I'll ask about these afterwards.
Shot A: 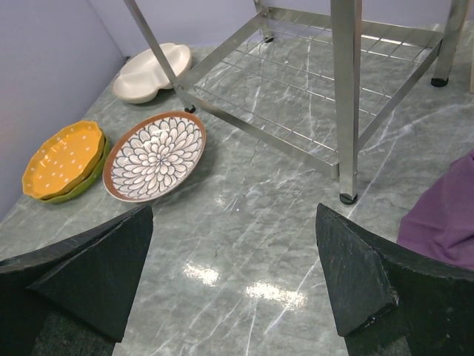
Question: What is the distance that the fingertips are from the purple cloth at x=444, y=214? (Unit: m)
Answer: 0.280m

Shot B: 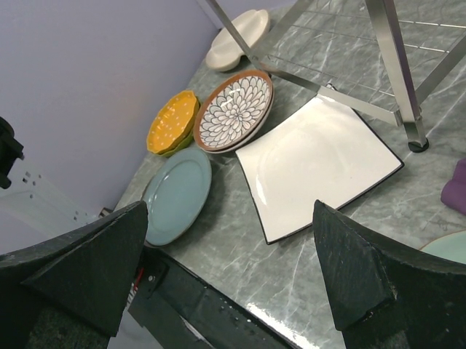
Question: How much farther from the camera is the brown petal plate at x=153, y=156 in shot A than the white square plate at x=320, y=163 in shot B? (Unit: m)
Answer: 0.104m

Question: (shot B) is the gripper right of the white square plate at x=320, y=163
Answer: no

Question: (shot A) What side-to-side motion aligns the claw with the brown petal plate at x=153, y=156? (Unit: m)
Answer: 0.165m left

